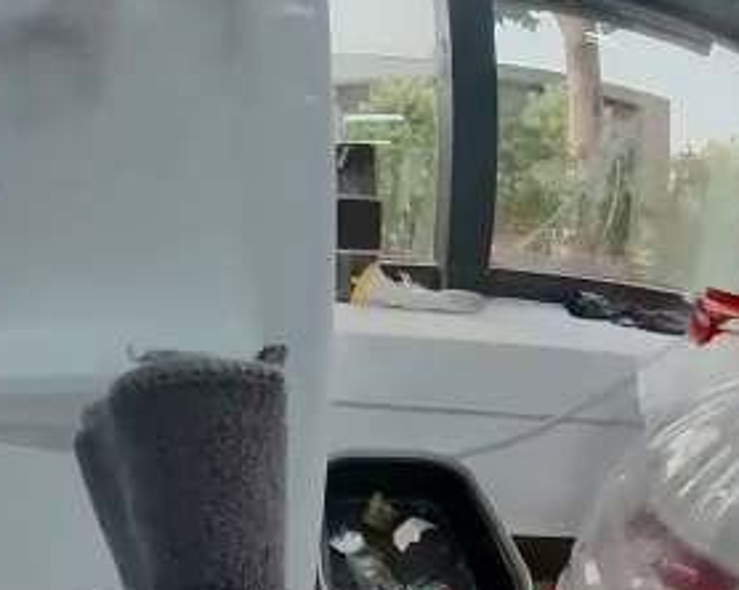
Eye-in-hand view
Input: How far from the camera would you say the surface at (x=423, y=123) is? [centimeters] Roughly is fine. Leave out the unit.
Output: 79
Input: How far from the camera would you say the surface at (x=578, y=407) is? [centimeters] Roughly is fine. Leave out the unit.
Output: 53
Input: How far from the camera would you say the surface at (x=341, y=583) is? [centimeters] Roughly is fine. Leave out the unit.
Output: 37
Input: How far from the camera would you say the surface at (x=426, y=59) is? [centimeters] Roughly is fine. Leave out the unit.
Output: 76
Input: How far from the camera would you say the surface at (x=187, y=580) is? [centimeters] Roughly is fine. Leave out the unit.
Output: 6
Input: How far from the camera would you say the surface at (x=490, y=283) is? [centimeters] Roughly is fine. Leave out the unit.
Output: 78
